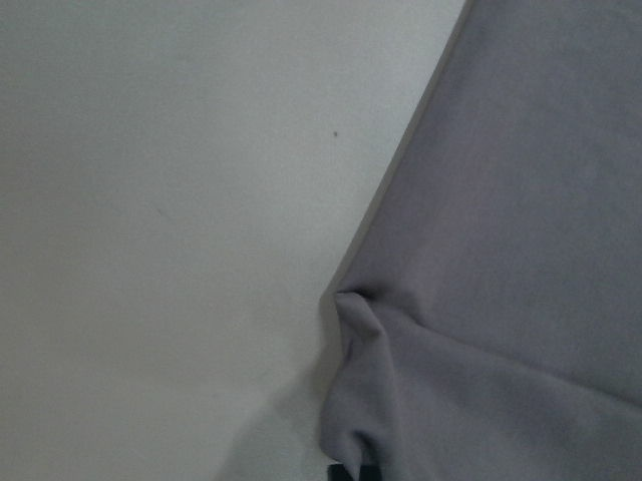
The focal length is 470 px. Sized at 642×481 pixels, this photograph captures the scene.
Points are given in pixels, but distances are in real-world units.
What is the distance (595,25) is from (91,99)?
23.3cm

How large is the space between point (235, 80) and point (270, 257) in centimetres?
7.8

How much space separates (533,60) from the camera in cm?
21.9

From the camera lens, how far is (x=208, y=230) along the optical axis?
19.6 centimetres

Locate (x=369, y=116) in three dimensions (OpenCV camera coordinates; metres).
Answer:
(0.021, -0.056, 0.207)

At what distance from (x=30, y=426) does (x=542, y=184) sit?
0.241 m

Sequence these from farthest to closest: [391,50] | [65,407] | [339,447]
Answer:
[391,50]
[65,407]
[339,447]

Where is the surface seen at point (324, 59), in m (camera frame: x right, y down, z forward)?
(0.001, -0.081, 0.206)

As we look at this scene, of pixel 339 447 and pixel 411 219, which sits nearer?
pixel 339 447

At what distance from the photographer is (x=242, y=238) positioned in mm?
198

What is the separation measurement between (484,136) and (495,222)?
0.130 ft

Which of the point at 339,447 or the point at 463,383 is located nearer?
the point at 339,447

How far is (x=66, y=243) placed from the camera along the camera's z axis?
0.190m

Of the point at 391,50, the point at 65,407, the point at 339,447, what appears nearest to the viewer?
the point at 339,447

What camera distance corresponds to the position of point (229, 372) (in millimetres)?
194

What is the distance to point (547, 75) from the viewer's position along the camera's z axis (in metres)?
0.219

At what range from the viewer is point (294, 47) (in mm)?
205

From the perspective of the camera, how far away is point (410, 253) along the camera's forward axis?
0.651 ft

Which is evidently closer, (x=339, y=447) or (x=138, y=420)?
(x=339, y=447)

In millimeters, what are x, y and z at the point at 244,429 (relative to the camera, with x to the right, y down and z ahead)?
(-32, 77, 193)

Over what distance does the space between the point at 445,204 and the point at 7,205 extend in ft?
0.600

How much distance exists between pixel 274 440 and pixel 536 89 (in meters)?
0.197

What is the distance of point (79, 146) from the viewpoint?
19.3cm
